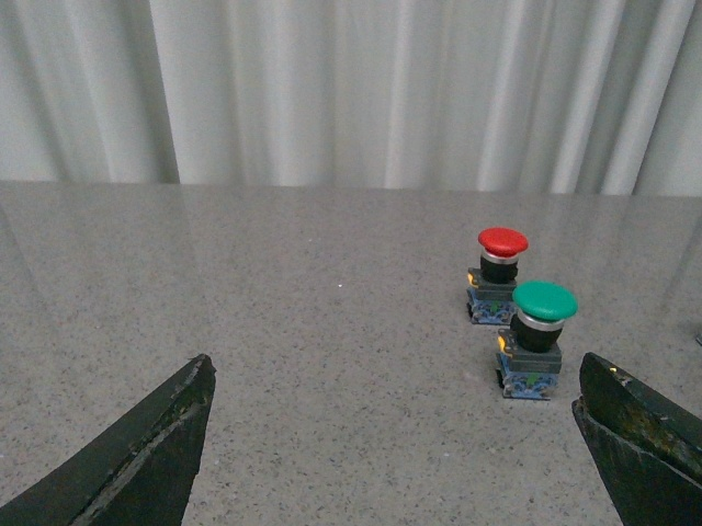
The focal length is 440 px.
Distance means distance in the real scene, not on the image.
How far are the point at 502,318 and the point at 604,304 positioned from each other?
112 mm

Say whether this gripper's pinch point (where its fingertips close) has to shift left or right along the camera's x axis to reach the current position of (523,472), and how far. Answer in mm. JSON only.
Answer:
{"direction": "right", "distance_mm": 88}

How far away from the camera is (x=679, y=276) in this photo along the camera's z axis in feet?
1.446

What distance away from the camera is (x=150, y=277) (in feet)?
1.382

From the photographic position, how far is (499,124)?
24.17 inches

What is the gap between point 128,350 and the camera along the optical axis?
0.327 m

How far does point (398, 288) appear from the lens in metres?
0.409

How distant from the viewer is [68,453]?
0.815 ft

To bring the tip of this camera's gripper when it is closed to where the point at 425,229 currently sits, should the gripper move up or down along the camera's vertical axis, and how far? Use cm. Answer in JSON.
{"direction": "up", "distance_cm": 6.9}

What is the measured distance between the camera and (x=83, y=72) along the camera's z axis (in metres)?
0.585

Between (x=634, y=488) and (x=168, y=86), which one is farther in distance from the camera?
(x=168, y=86)

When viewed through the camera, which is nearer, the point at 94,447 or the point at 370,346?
the point at 94,447

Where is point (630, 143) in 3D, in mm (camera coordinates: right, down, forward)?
(404, -183, 627)

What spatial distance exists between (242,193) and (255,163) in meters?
0.068

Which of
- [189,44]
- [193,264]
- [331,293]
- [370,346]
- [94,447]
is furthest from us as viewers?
[189,44]

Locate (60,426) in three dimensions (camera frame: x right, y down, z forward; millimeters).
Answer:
(-177, 96, 265)

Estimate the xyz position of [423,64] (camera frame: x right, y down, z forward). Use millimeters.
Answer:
(98, -275, 583)

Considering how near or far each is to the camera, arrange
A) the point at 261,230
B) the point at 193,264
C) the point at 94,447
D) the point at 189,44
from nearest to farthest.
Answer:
the point at 94,447
the point at 193,264
the point at 261,230
the point at 189,44

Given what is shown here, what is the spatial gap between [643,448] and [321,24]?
62.1 cm

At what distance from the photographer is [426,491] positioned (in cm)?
23.2

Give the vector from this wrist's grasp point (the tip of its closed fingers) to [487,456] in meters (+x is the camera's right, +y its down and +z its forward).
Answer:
(0.070, 0.087, 0.150)

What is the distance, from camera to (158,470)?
7.4cm

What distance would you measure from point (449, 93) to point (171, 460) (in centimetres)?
63.0

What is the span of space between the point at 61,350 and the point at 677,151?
2.617 ft

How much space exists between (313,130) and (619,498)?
614mm

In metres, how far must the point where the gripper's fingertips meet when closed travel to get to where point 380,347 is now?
0.237

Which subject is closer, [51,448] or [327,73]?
[51,448]
